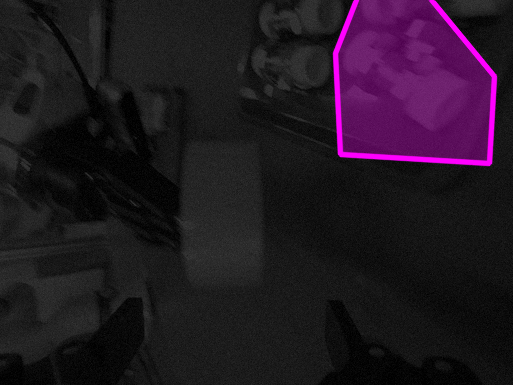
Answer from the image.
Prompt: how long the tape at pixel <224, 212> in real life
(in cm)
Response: Estimated 10.6 centimeters.

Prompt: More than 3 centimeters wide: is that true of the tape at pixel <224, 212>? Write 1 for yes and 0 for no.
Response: 1

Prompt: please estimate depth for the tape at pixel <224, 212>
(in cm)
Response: It's about 20.4 centimeters away.

